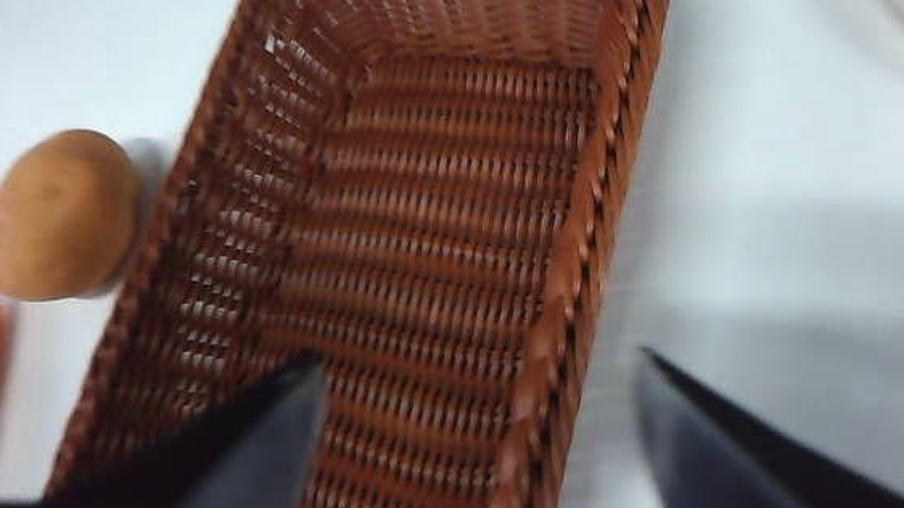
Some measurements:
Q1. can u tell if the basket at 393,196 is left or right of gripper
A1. Left.

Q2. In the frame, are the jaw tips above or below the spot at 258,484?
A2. Above.

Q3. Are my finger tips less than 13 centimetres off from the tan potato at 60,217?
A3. No.

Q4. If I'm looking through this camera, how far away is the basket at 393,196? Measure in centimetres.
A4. 34.0 centimetres.

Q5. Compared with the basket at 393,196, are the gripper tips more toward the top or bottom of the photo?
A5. Bottom.

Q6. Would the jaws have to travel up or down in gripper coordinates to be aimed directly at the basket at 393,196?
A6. Down.

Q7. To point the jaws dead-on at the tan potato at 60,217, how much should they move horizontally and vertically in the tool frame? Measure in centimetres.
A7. 19.6 centimetres to the left; 4.7 centimetres down.

